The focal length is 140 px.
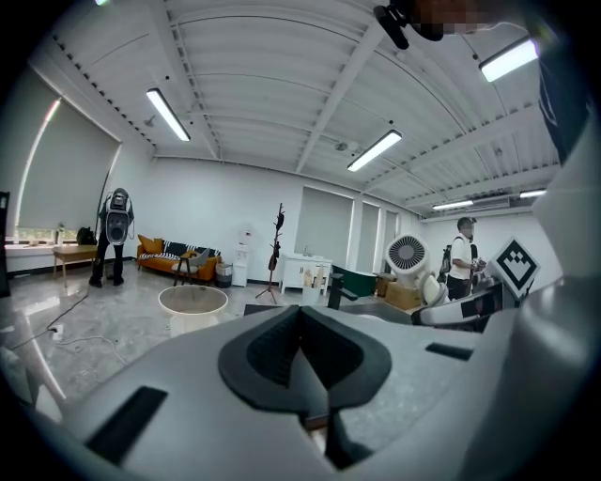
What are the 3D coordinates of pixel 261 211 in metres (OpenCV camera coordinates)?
(-0.882, -0.612, 3.165)

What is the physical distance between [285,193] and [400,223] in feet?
12.622

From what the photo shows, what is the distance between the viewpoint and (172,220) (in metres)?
2.653

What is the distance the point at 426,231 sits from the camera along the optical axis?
4.350 m

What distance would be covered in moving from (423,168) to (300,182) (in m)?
2.816

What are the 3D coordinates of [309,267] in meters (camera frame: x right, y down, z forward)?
(0.196, 0.597, 2.878)

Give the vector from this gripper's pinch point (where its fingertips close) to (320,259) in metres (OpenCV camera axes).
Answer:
(0.431, 0.399, 2.839)

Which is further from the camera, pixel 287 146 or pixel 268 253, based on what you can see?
pixel 268 253

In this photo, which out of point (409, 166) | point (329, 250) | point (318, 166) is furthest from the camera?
point (329, 250)

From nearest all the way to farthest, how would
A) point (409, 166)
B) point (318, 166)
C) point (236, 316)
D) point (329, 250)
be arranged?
point (236, 316), point (409, 166), point (318, 166), point (329, 250)

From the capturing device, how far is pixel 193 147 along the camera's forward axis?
2.503 m

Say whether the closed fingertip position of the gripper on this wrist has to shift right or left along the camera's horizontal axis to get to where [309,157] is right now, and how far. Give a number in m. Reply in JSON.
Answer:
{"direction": "right", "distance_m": 0.196}

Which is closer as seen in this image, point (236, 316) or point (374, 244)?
point (236, 316)

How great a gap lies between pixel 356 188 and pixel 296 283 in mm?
2845

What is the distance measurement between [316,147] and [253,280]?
3096mm

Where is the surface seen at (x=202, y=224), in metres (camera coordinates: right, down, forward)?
(-2.214, -0.326, 2.843)

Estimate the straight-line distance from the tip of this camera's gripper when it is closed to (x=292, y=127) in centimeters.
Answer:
262.7

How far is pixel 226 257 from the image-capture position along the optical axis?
2.949 meters

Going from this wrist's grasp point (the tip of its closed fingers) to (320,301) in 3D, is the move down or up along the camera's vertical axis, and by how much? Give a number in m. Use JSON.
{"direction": "down", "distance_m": 1.168}

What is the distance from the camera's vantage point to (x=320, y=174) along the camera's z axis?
328.1cm

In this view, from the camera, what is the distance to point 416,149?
5.932ft

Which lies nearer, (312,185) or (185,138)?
(185,138)

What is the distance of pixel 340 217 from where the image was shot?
12.148 ft

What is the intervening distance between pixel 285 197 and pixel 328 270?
6.363 ft

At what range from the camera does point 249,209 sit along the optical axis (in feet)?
10.178

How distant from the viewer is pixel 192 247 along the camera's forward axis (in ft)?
8.833

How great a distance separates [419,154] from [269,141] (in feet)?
9.187
